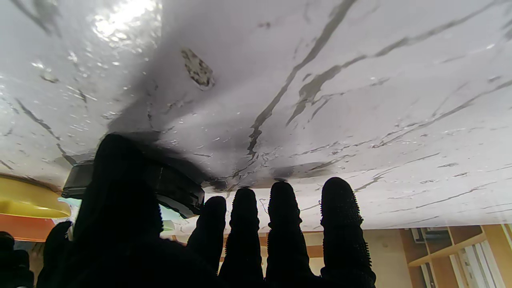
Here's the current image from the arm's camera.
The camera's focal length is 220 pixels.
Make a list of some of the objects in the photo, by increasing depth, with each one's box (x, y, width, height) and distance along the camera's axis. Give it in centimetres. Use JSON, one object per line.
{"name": "black plastic object", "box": [62, 161, 142, 57], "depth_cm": 12.5}
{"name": "yellow bowl", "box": [0, 176, 71, 42], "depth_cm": 15.8}
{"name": "orange container", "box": [0, 214, 54, 28], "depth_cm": 29.6}
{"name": "wooden shelf", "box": [448, 226, 34, 18], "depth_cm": 32.7}
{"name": "wooden shelf", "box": [408, 233, 78, 34], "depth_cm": 32.7}
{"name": "wooden shelf", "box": [426, 238, 26, 16], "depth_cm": 33.9}
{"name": "wooden shelf", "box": [400, 229, 28, 34], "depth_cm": 35.1}

